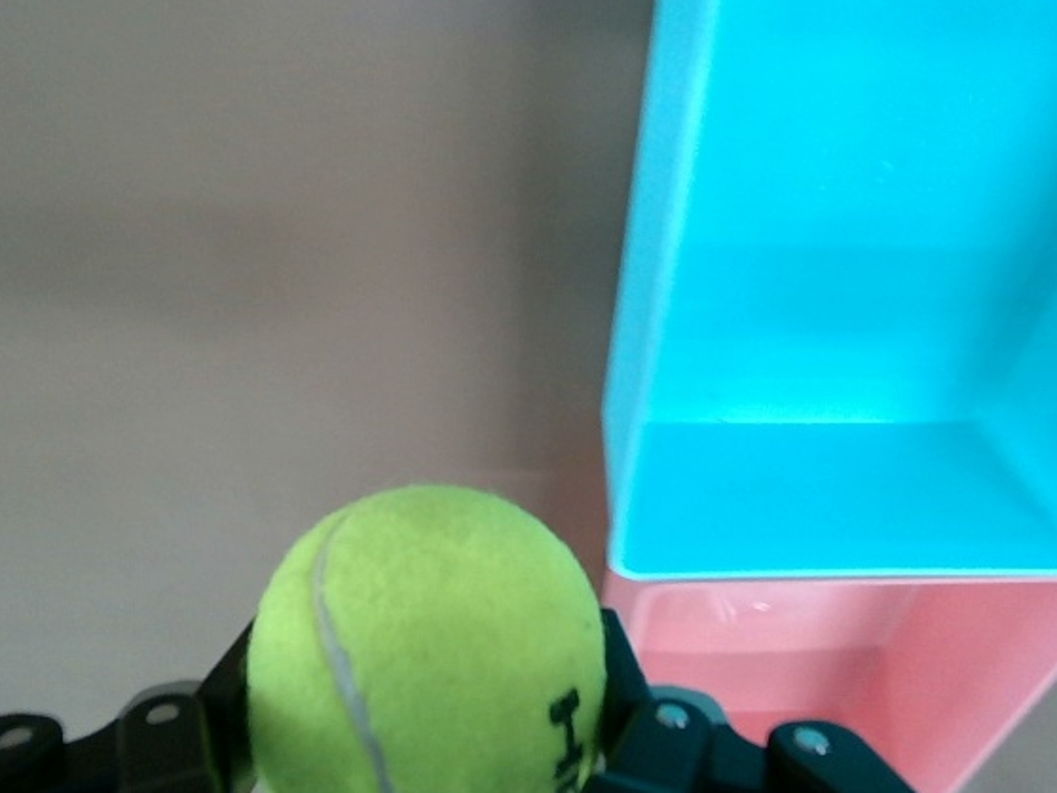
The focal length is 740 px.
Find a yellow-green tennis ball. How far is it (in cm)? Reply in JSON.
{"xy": [426, 655], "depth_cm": 11.1}
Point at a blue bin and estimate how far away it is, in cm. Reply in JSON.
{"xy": [853, 382], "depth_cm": 40.5}
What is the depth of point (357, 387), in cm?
39.6
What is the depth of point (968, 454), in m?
0.40
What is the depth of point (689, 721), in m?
0.11
